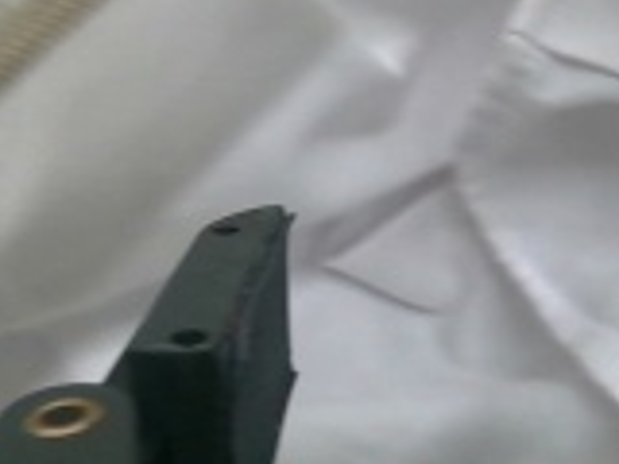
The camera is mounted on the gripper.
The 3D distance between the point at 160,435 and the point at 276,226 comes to 32 millimetres.
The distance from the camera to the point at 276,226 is 99 millimetres.
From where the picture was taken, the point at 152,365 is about 73 millimetres away.
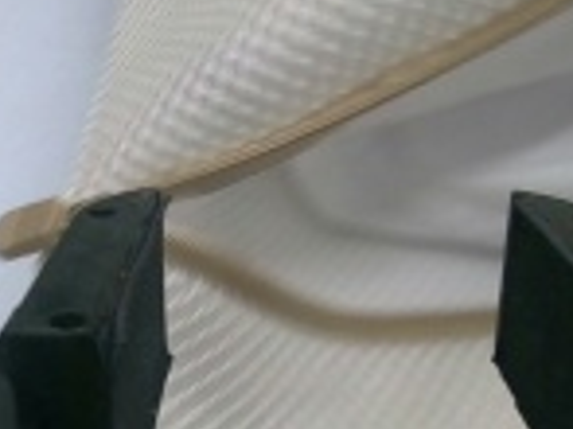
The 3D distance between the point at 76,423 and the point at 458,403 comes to 123 millimetres.
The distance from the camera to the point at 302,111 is 145 millimetres.
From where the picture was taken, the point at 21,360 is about 73 millimetres away.
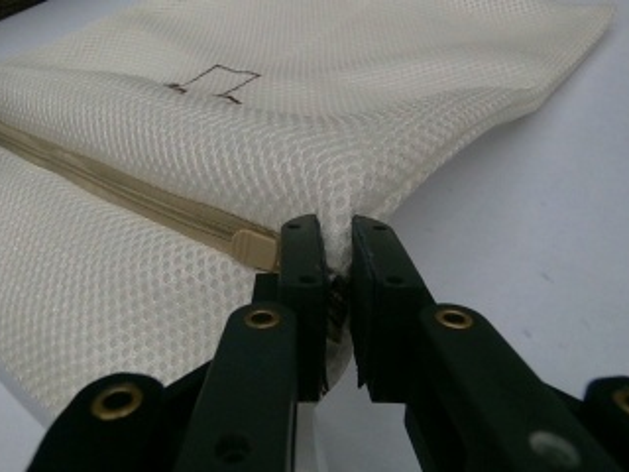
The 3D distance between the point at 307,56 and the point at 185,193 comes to 156 millimetres.
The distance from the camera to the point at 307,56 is 265 millimetres.
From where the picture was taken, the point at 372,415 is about 135 millimetres away.
